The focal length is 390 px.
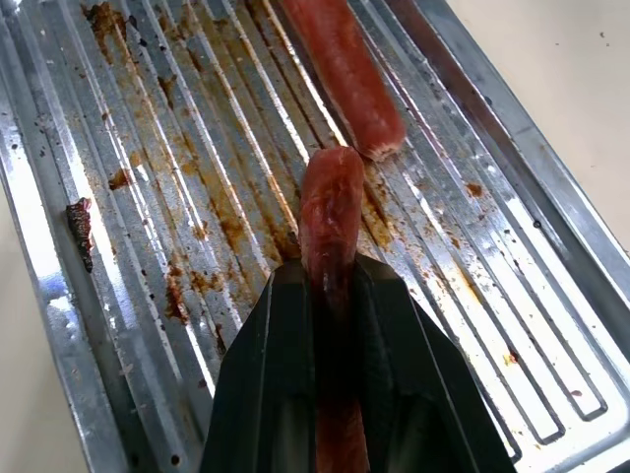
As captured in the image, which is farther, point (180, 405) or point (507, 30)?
point (507, 30)

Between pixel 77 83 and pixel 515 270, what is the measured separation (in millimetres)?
157

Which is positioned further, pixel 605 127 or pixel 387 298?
pixel 605 127

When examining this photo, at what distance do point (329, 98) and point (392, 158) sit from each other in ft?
0.097

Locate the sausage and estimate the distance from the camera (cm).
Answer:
(331,203), 8.9 cm

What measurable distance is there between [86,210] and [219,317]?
53 millimetres

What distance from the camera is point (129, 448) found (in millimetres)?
99

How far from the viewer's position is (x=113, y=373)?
0.104 m

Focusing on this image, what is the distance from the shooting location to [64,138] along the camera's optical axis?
0.124 meters

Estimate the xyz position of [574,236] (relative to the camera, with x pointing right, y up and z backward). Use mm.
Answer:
(84, 0, -119)

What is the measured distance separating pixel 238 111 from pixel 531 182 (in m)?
0.100

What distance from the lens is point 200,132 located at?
12.8 centimetres

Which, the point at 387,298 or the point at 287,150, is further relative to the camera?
the point at 287,150

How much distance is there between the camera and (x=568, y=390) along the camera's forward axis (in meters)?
0.110

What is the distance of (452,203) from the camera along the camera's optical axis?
125mm

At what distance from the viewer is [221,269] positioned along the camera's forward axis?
0.378 ft

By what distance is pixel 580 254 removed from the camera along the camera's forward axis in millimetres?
118

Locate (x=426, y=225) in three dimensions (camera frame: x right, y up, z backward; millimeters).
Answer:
(38, 3, -123)
